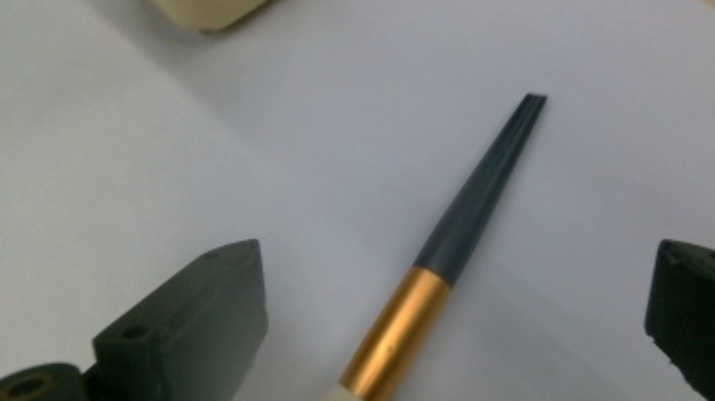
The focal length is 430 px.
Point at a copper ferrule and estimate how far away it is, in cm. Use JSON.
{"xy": [392, 344], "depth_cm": 13.7}
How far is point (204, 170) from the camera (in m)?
0.18
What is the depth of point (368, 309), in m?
0.16
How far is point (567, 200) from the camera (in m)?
0.17
